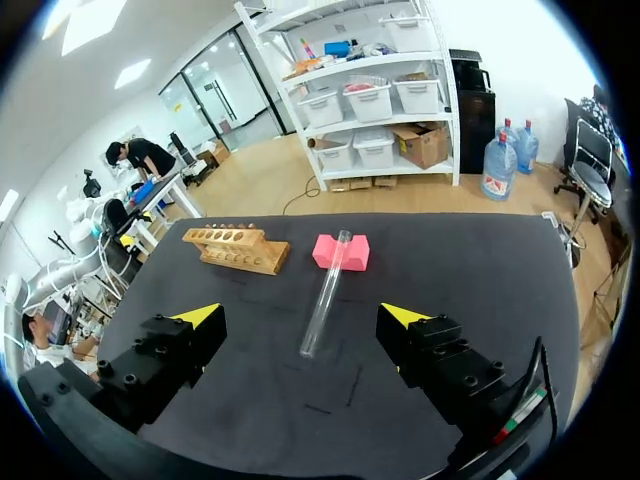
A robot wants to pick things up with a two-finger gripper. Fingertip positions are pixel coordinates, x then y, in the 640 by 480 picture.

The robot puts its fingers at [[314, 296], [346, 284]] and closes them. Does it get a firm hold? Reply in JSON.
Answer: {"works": true}

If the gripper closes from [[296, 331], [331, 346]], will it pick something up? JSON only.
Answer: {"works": false, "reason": "slips"}

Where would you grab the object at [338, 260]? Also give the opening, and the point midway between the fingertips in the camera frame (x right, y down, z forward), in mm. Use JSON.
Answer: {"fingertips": [[314, 264], [368, 266]], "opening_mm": 90, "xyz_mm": [53, 52, 329]}

